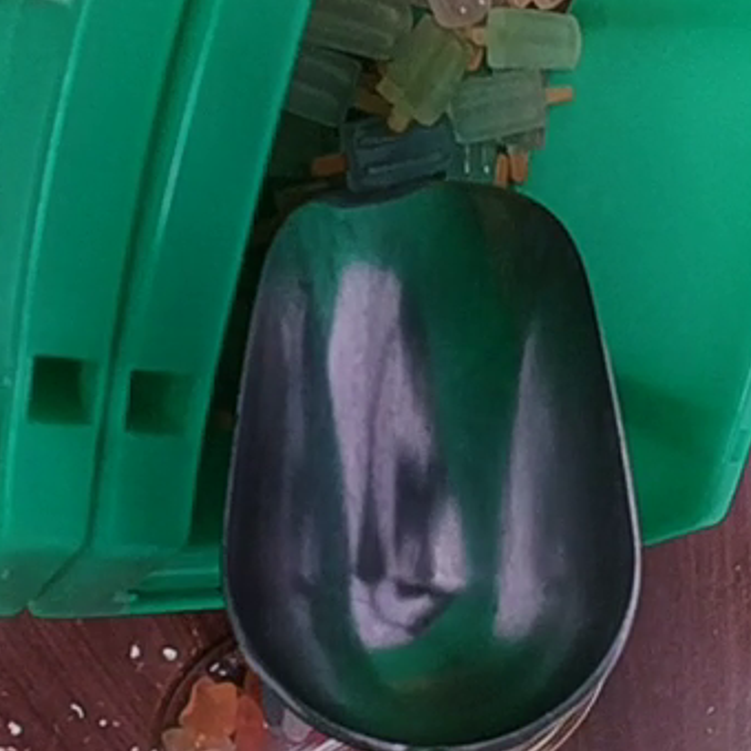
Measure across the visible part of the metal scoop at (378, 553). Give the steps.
Physical span ~ 5.6 cm
Endpoints: (226, 553), (637, 553)
Span in the image = 637 - 226 = 411 px
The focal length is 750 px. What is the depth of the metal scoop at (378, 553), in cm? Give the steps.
Depth = focal length * physical span / span in the image = 750 * 5.6 / 411 = 10.2 cm
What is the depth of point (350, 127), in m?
0.15
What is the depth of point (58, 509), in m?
0.07
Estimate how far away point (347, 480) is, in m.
0.10
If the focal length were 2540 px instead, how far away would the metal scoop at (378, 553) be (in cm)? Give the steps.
Depth = focal length * physical span / span in the image = 2540 * 5.6 / 411 = 34.6 cm
